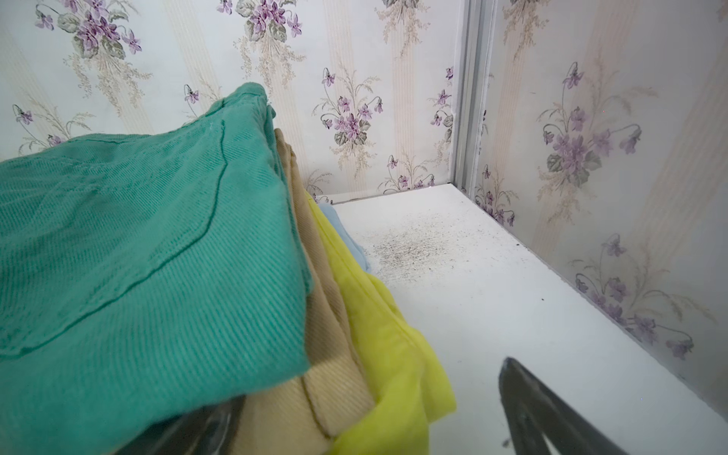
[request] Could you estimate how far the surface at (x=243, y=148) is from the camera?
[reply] about 157mm
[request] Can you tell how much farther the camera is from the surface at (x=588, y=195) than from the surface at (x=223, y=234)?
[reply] about 200mm
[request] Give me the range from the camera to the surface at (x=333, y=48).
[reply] about 417mm
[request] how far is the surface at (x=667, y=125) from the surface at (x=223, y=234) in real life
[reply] about 349mm
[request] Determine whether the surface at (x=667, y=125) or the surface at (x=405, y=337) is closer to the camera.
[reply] the surface at (x=405, y=337)
